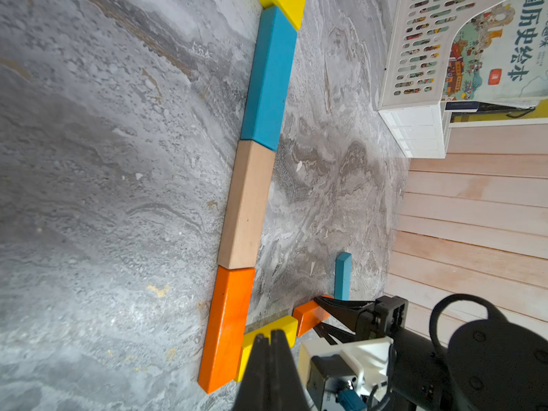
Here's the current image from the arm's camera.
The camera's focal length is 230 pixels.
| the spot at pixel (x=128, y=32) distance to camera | 11 cm |
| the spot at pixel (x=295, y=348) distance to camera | 30 cm |
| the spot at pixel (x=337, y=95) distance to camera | 29 cm |
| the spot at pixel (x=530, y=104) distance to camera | 41 cm |
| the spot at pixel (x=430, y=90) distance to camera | 37 cm |
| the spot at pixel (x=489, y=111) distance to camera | 51 cm |
